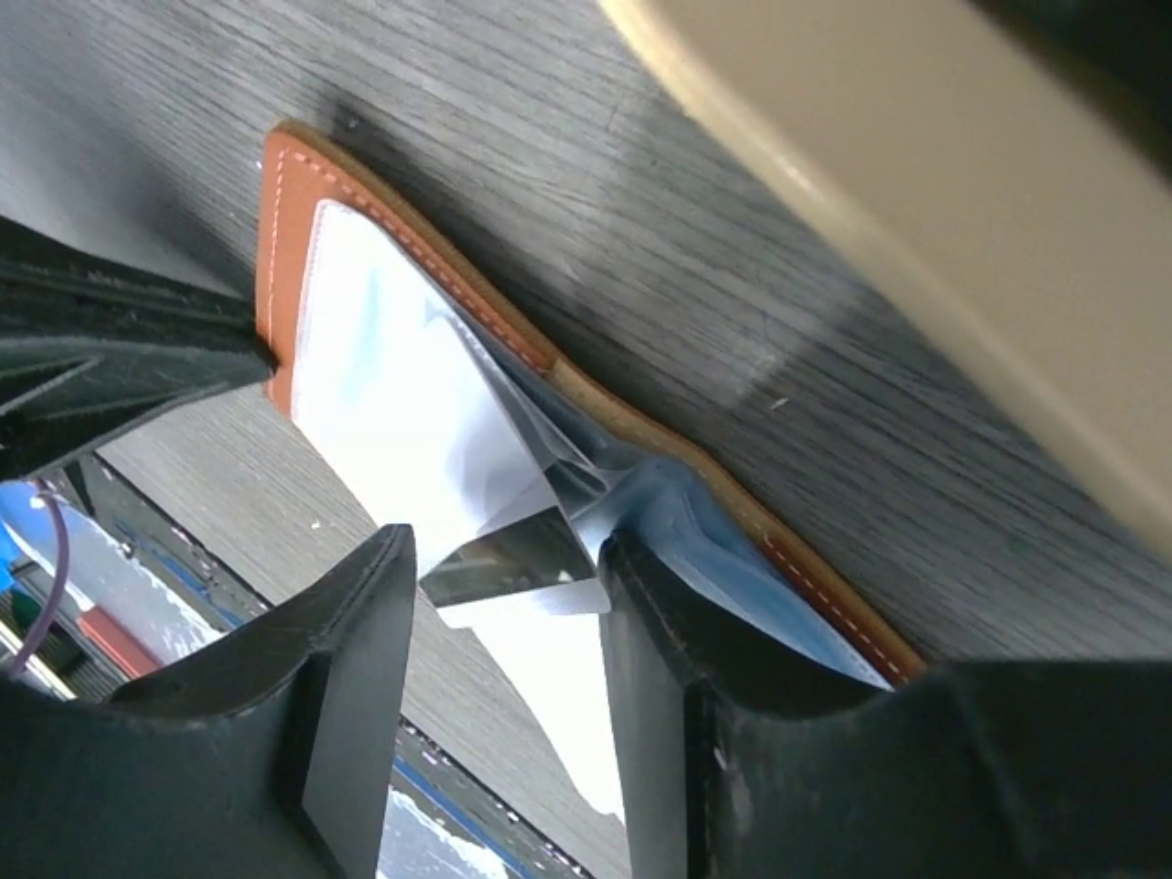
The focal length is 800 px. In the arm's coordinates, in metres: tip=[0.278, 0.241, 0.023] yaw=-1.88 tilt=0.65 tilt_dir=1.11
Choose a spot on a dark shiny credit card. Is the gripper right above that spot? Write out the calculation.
Dark shiny credit card: at (530, 555)
Spot straight below the gripper: (501, 545)
Offset right in the picture ≈ 0.007 m
Offset up in the picture ≈ 0.003 m
Picture right, in the arm's axes = (cos(yaw), sin(yaw)) = (cos(-1.88), sin(-1.88)) = (-0.304, -0.953)
Picture up, in the arm's axes = (-sin(yaw), cos(yaw)) = (0.953, -0.304)
Move = offset right * picture right + offset up * picture up = 0.007 * (-0.304, -0.953) + 0.003 * (0.953, -0.304) = (0.001, -0.008) m
New position = tip + move = (0.278, 0.241) + (0.001, -0.008) = (0.279, 0.233) m
Length of the move = sqrt(0.001^2 + (-0.008)^2) = 0.008 m
Lined up (within 0.02 m)? 0.008 < 0.02, so yes
